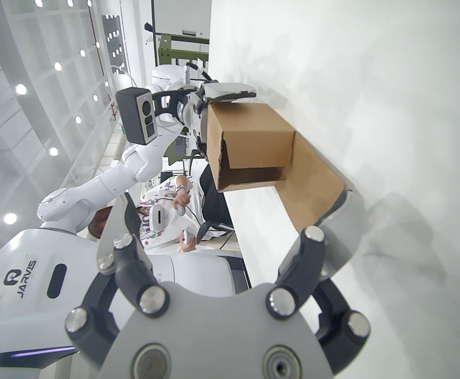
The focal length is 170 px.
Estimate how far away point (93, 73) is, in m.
5.470
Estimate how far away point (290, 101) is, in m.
0.183
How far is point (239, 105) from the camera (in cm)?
21.1
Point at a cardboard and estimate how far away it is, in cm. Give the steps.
Location: (253, 146)
Opposite edges: (240, 189), (294, 130)
Span in the image = √((294 − 240)² + (189 − 130)²) = 80 px
Actual span ≈ 8.6 cm
Distance = focal length × actual span / span in the image = 170 × 8.6 / 80 = 18.3 cm
